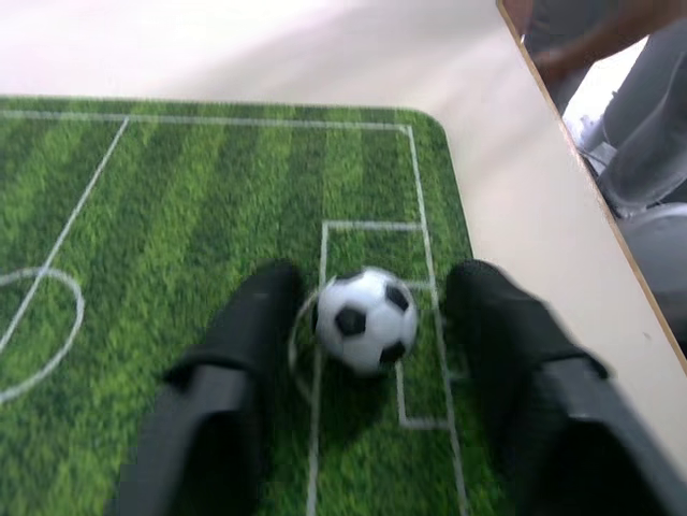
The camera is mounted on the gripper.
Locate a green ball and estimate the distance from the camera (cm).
I don't see any green ball in this image.
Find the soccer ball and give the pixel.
x=366, y=320
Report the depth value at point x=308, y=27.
21.7 cm from the camera.
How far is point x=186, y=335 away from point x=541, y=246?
About 10.0 cm apart.
